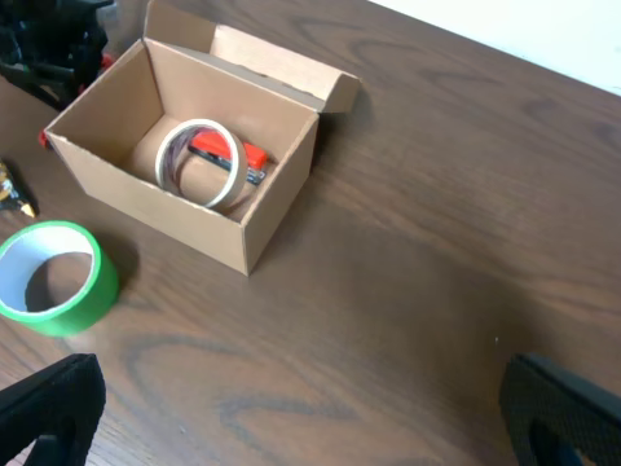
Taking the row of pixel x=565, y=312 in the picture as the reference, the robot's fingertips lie below it.
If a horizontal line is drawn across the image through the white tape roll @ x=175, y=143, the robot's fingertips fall below it.
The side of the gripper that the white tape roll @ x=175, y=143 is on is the left.
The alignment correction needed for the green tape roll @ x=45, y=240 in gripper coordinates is 23cm left and 9cm down.
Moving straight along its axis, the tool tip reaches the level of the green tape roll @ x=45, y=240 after 26cm.
